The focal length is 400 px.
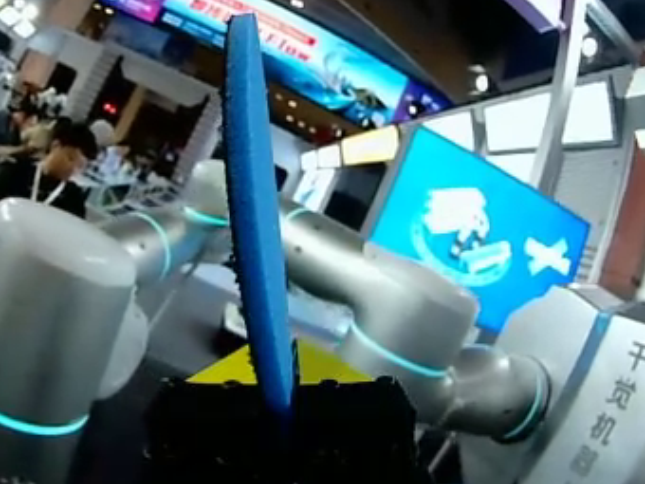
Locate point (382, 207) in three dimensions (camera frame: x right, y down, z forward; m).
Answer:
(0.240, -0.133, 1.595)

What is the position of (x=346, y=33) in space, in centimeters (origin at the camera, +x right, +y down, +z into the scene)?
(45.1, -343.0, 602.2)

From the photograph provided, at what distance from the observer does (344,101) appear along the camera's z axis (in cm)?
640.9

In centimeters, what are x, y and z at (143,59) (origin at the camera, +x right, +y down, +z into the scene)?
(-301.9, -302.9, 579.4)

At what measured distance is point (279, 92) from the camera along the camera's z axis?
21.017 feet

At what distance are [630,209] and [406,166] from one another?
1.757 meters

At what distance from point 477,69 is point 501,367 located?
16.151 ft

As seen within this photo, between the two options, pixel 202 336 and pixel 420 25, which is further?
pixel 420 25

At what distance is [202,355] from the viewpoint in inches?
110.23

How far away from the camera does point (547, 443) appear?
1.170 feet

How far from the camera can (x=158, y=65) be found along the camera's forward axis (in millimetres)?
5901

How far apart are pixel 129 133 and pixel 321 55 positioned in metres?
3.477

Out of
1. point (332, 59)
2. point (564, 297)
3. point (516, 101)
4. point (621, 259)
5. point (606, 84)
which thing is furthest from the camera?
point (332, 59)

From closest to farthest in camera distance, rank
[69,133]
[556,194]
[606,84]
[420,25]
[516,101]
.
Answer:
1. [69,133]
2. [606,84]
3. [556,194]
4. [516,101]
5. [420,25]

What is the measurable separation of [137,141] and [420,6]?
4.953 meters

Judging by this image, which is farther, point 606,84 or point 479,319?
point 606,84

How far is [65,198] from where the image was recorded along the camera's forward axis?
1.573 metres

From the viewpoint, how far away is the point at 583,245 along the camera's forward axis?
168.0cm

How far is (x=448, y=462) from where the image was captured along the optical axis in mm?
1786

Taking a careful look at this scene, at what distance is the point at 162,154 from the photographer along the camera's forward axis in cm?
613.7

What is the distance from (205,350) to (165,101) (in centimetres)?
477.4

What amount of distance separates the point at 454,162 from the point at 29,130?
9.628 feet

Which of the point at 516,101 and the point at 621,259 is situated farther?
the point at 516,101
